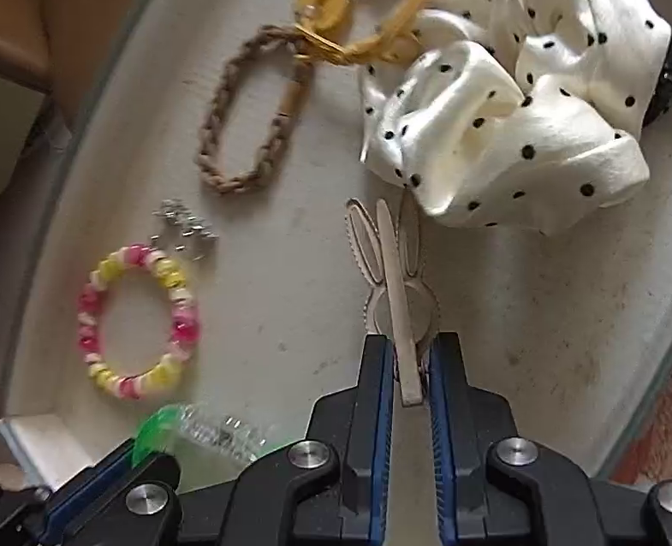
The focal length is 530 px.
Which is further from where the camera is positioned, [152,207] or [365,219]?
[152,207]

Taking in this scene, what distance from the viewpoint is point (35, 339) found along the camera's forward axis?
21.1 cm

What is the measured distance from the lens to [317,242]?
16.7 centimetres

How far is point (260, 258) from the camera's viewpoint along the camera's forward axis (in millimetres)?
177

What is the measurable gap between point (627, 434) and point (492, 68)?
0.083 meters

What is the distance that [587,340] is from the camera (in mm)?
128

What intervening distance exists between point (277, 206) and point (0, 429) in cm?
17.7

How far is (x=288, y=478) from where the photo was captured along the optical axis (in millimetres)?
75

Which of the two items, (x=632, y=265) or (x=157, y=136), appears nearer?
(x=632, y=265)

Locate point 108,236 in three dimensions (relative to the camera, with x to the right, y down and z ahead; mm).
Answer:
(-101, -14, 217)

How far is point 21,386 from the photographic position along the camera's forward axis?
21.4 cm

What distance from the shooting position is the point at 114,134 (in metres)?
0.201

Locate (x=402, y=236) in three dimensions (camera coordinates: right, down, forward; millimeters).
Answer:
(19, -10, 149)

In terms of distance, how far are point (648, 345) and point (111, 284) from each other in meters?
0.202

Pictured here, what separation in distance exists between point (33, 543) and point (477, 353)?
0.557 ft

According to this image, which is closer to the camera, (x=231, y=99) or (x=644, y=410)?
(x=644, y=410)

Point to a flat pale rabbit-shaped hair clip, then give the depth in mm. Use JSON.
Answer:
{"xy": [389, 270], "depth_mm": 133}

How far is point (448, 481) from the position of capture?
0.252ft
